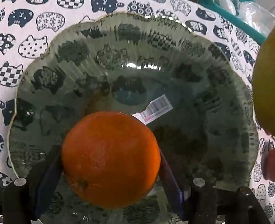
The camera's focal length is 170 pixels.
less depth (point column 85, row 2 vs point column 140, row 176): point column 140, row 176
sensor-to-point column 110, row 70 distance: 0.202 m
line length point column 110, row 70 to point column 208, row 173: 0.171 m
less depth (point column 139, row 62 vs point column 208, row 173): point column 208, row 173
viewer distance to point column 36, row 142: 0.149 m
